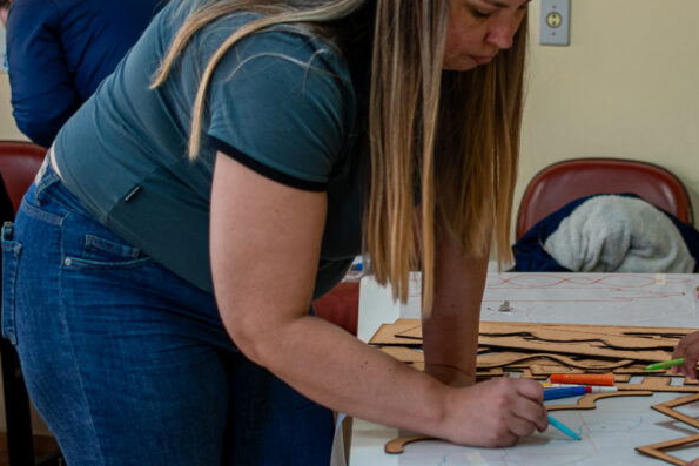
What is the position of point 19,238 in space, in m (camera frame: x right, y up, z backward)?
(-0.37, -0.01, -1.47)

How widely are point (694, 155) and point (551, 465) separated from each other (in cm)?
241

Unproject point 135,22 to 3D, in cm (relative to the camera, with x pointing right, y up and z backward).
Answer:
(-48, 48, -298)

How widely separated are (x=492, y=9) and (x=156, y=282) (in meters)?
0.47

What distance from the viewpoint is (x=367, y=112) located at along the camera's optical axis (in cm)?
129

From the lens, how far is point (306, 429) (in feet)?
5.01

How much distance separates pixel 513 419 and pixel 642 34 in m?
2.39

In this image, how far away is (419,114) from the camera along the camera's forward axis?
1262mm

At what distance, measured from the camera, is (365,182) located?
4.37 feet

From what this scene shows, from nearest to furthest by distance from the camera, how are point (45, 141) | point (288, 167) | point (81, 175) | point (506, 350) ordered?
point (288, 167), point (81, 175), point (506, 350), point (45, 141)

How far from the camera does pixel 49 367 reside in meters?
1.43

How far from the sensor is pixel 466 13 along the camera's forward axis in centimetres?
125

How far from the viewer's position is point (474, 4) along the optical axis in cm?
124

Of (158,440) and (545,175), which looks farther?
(545,175)

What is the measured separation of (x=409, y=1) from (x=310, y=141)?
171 mm

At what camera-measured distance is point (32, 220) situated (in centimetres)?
144

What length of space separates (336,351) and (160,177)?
275 mm

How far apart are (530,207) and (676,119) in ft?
1.54

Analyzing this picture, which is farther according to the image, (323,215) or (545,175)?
(545,175)

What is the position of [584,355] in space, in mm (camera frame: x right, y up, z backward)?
(304, -158, -1608)

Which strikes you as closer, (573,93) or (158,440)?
(158,440)

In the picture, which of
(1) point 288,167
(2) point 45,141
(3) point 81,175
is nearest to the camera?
(1) point 288,167

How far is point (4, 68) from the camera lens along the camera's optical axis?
3.96m
